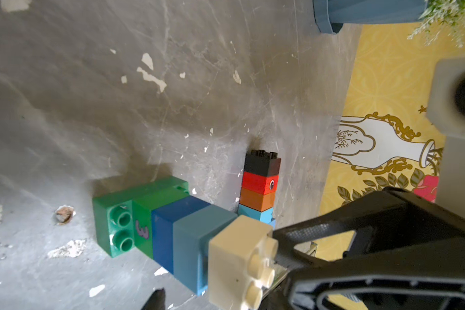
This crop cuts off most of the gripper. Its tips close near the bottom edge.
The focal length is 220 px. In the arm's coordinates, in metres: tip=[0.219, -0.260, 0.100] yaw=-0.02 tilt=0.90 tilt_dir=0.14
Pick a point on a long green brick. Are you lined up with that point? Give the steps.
Long green brick: pixel (115, 222)
Spot straight below the gripper: (125, 240)
Gap right in the picture ≈ -0.004 m
Gap up in the picture ≈ 0.012 m
Picture right, in the arm's axes = (cos(yaw), sin(yaw)) = (cos(-0.02), sin(-0.02)) = (1.000, -0.020)
Picture up, in the arm's axes = (-sin(yaw), cos(yaw)) = (0.020, 1.000)
Move = gap right × picture right + gap up × picture up = -0.004 × (1.000, -0.020) + 0.012 × (0.020, 1.000) = (-0.004, 0.012) m
Target = tip + move = (0.219, -0.260) + (-0.004, 0.012) = (0.215, -0.248) m
Distance to move = √((-0.004)² + 0.012²) = 0.013 m
Lined up (within 0.02 m)? 0.013 < 0.02, so yes
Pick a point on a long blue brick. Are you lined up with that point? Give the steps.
Long blue brick: pixel (170, 213)
Spot straight below the gripper: (125, 240)
Gap right in the picture ≈ 0.016 m
Gap up in the picture ≈ 0.019 m
Picture right, in the arm's axes = (cos(yaw), sin(yaw)) = (cos(-0.02), sin(-0.02)) = (1.000, -0.020)
Picture up, in the arm's axes = (-sin(yaw), cos(yaw)) = (0.020, 1.000)
Move = gap right × picture right + gap up × picture up = 0.016 × (1.000, -0.020) + 0.019 × (0.020, 1.000) = (0.016, 0.019) m
Target = tip + move = (0.219, -0.260) + (0.016, 0.019) = (0.235, -0.241) m
Distance to move = √(0.016² + 0.019²) = 0.025 m
Lined up (within 0.02 m)? 0.025 ≥ 0.02, so no
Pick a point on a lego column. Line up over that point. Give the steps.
Lego column: pixel (262, 162)
Spot straight below the gripper: (125, 240)
Gap right in the picture ≈ 0.166 m
Gap up in the picture ≈ 0.008 m
Picture right, in the arm's axes = (cos(yaw), sin(yaw)) = (cos(-0.02), sin(-0.02)) = (1.000, -0.020)
Picture up, in the arm's axes = (-sin(yaw), cos(yaw)) = (0.020, 1.000)
Move = gap right × picture right + gap up × picture up = 0.166 × (1.000, -0.020) + 0.008 × (0.020, 1.000) = (0.166, 0.005) m
Target = tip + move = (0.219, -0.260) + (0.166, 0.005) = (0.385, -0.255) m
Distance to move = √(0.166² + 0.005²) = 0.166 m
Lined up already (within 0.02 m)? 0.166 ≥ 0.02, so no
